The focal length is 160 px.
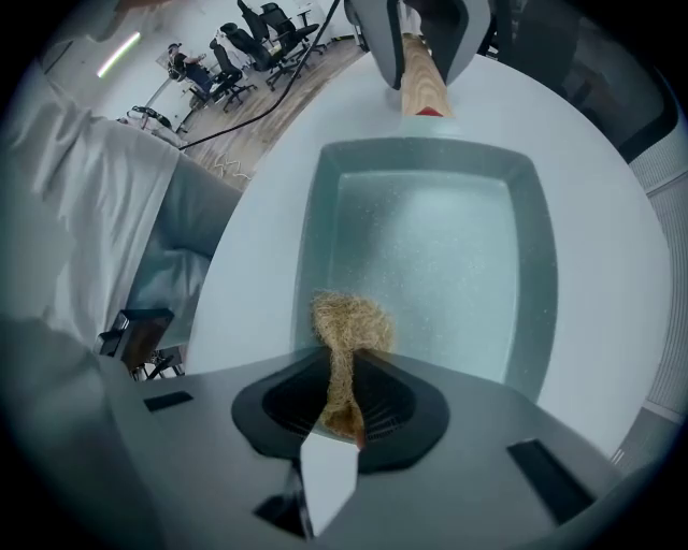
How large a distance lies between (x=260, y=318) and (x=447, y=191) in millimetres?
187

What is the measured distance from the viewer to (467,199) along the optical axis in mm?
101

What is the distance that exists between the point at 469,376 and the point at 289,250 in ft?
0.56

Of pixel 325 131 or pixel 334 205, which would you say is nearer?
pixel 334 205

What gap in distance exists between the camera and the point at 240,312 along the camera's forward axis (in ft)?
0.47

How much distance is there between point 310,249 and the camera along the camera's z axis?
10.3 centimetres

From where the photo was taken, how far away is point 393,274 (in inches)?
4.33

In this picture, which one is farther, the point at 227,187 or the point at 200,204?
the point at 227,187

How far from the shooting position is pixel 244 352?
0.14 m

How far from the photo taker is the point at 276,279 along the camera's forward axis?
0.14 meters

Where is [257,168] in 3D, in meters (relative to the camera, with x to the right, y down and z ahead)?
(-0.706, -0.815, 1.082)

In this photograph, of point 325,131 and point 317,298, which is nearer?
point 317,298

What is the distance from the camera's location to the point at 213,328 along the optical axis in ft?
0.49

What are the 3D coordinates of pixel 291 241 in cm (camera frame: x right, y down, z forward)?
(-4.7, -2.5, 13.6)

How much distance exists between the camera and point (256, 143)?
1.14m

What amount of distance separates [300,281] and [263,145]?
1.62 m

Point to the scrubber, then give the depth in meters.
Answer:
[349, 323], 0.106 meters

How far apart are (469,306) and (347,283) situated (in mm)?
87
